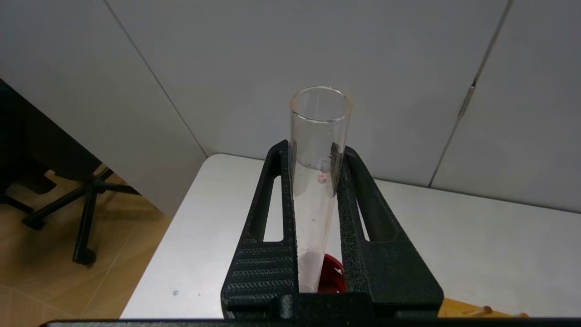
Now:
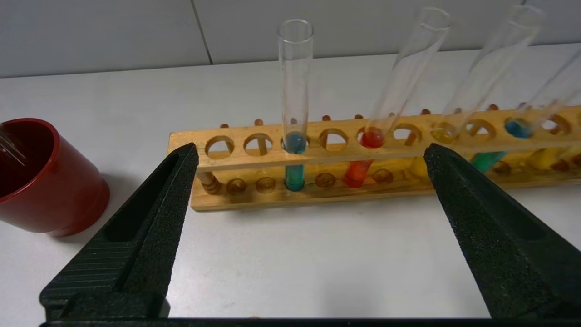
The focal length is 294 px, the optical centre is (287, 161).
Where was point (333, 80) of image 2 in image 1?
[567, 240]
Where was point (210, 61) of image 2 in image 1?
[430, 185]
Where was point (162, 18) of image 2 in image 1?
[408, 155]
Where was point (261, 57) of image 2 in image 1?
[483, 193]
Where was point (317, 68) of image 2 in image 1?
[545, 219]
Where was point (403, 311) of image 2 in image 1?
out of view
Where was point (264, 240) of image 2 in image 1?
out of view
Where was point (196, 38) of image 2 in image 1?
[429, 170]
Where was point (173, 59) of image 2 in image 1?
[397, 177]
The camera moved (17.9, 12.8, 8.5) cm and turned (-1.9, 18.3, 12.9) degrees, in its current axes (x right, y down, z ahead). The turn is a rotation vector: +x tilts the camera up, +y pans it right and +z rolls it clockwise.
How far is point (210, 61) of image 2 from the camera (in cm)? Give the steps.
Match in image 1: (430, 185)
Lens distortion: small
With the camera's turn undone = (430, 185) rotated by (1.9, -18.3, -12.9) degrees = (328, 154)
Parallax in x = 328 - 210 = 118 px
Pixels from centre = 328 - 287 = 41 px
Depth = (focal length * move right - pixels from centre * move ahead) / parallax = (294 * 17.9 - 41 * 8.5) / 118 = (5262.6 - 348.5) / 118 = 4914.1 / 118 = 41.6 cm
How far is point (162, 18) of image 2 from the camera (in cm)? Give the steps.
Match in image 1: (408, 155)
Lens distortion: small
With the camera's turn undone = (408, 155) rotated by (1.9, -18.3, -12.9) degrees = (304, 131)
Parallax in x = 304 - 162 = 142 px
Pixels from centre = 304 - 287 = 17 px
Depth = (focal length * move right - pixels from centre * move ahead) / parallax = (294 * 17.9 - 17 * 8.5) / 142 = (5262.6 - 144.5) / 142 = 5118.1 / 142 = 36.0 cm
